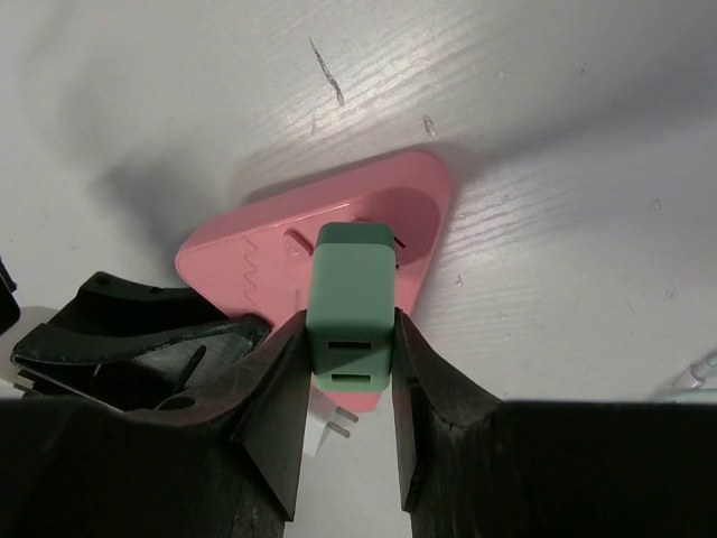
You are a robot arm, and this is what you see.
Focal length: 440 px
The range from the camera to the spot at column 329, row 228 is 0.146 metres.
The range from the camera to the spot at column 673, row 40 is 0.136 metres.
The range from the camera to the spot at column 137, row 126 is 0.246 metres.
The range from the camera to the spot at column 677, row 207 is 0.158 metres.
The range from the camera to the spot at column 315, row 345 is 0.110 metres.
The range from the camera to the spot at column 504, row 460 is 0.031 metres.
